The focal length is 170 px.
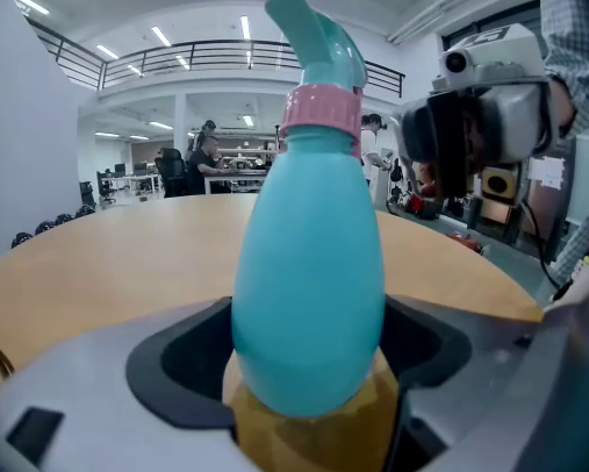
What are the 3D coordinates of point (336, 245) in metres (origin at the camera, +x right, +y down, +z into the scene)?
(0.014, 0.004, 0.059)

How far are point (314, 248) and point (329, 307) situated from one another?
0.85 inches

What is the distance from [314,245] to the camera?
5.9 cm

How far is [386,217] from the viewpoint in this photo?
457 millimetres

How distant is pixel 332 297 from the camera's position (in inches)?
2.32

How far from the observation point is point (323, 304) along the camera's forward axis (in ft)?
0.193

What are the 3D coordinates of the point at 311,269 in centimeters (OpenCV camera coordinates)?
(0.6, 1.1, 5.9)

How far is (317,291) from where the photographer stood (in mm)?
59

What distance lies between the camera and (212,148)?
5.575 feet

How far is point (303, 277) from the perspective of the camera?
0.059 m

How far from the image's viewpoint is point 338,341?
60 millimetres

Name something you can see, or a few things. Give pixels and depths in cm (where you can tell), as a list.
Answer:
- pink collar [321,108]
- bottle [309,287]: 5.9 cm
